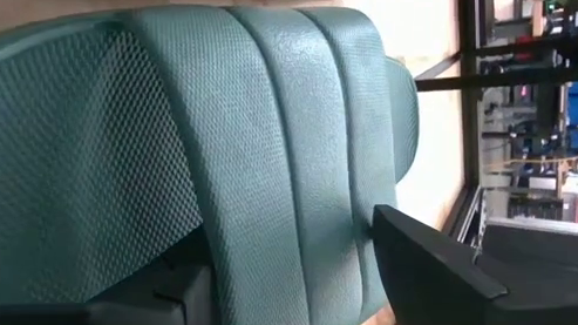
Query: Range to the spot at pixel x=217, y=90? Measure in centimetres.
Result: 8 cm
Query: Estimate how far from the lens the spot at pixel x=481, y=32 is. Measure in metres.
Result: 0.46 m
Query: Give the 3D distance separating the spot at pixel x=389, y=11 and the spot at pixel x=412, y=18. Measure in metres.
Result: 0.06 m
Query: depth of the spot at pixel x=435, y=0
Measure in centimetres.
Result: 38 cm
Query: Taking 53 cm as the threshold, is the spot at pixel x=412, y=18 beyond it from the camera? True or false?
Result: False
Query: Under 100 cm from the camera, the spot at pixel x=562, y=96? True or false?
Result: False
